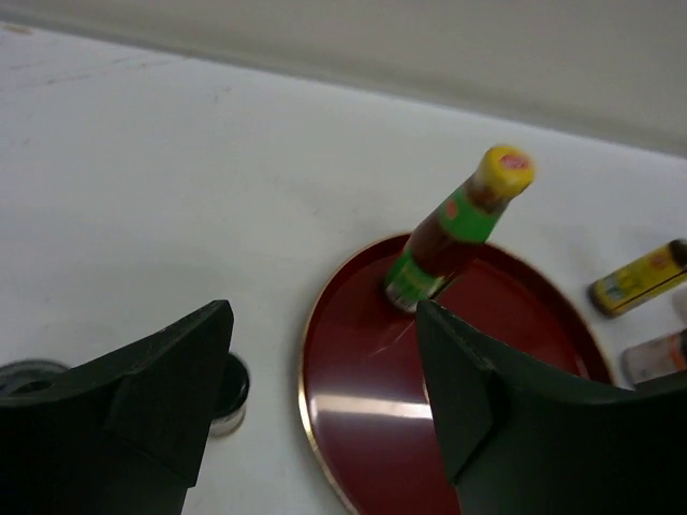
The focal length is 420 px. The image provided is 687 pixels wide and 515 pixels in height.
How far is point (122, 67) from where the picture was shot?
0.49 m

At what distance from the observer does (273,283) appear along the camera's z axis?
394 millimetres

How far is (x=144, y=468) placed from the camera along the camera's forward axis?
0.273ft

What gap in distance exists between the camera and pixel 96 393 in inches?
2.69

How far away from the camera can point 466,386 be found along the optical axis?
9.0cm

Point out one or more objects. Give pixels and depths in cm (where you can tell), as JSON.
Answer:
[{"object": "green yellow-capped bottle", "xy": [456, 225], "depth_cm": 29.0}, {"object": "small dark-capped spice jar", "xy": [225, 392]}]

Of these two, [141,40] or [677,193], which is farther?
[677,193]

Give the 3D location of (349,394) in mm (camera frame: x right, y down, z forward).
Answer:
(12, 111, 356)

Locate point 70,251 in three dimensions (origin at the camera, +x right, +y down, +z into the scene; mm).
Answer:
(-236, -11, 369)

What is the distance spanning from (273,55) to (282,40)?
0.03m

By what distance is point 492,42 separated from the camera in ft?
1.69

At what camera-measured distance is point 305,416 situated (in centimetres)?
31.8

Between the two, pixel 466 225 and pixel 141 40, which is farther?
pixel 141 40

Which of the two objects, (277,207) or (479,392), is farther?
(277,207)

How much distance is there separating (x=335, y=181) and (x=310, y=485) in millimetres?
303

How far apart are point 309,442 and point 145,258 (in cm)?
21.9

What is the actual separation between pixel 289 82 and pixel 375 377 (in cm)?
38.3

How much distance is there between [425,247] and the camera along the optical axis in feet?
1.05
